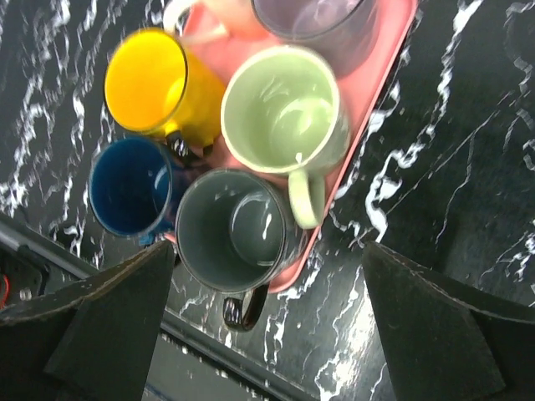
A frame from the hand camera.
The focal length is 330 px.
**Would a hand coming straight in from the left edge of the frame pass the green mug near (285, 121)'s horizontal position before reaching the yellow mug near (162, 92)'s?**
no

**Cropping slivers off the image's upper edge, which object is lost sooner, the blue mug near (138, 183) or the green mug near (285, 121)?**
the green mug

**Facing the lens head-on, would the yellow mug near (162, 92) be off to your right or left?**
right

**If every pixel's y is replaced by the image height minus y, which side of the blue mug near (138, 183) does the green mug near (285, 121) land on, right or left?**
right

